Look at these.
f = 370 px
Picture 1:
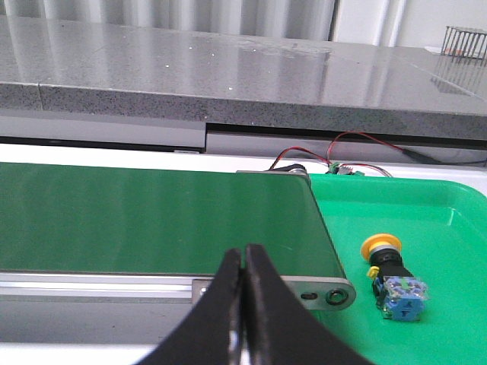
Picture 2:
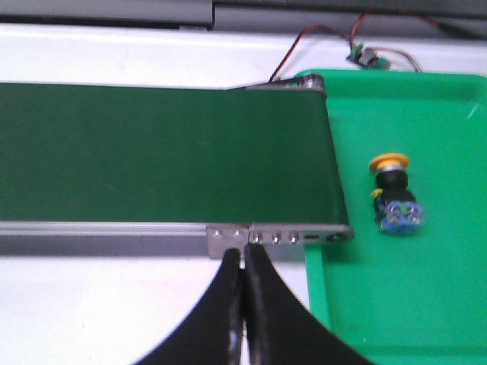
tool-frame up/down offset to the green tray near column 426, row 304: down: 5.7 inches
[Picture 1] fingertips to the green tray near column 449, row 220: 16.7 inches
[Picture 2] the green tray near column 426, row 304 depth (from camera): 12.6 inches
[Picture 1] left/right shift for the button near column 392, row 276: right: 4.9 inches
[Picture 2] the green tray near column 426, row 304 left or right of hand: right
